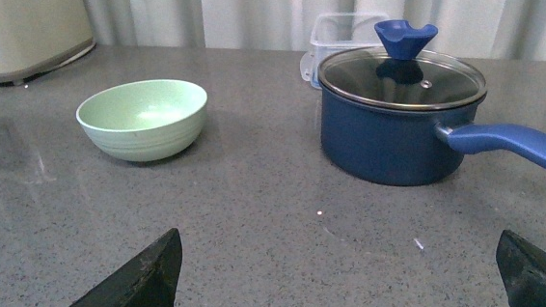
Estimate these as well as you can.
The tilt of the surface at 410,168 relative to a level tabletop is 86°.
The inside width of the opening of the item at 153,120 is 12.1 cm.
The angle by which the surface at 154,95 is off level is 75°.
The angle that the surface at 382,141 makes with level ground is 86°.
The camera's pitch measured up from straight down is 59°.
